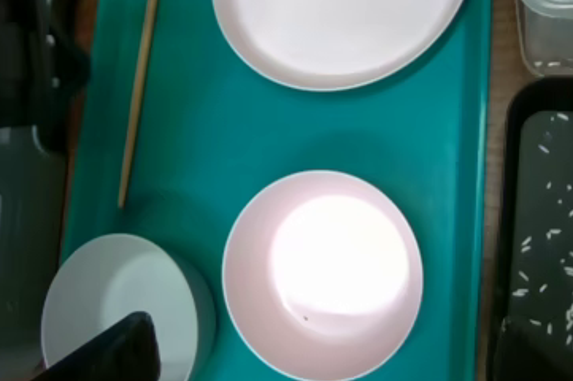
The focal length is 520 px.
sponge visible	no
pixel of the black tray	x=551, y=140
fingertip advance needed to reach the pinkish bowl seen at x=324, y=273	199 mm
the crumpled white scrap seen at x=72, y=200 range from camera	not in view
